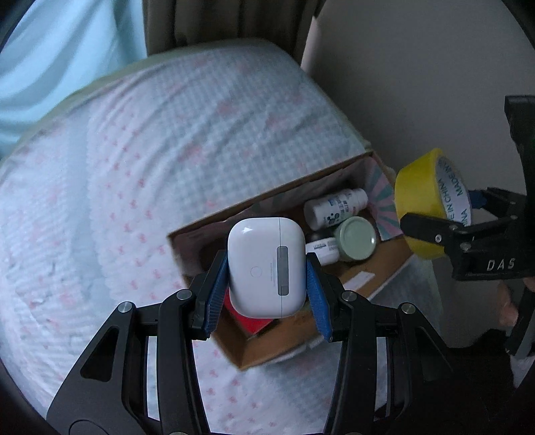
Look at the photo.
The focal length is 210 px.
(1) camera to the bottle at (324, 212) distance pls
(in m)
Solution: 0.29
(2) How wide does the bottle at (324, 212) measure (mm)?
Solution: 44
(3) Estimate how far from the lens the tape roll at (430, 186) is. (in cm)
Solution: 11
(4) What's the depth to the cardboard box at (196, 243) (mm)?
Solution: 254
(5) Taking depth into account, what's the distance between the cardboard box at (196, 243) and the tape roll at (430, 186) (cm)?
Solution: 26
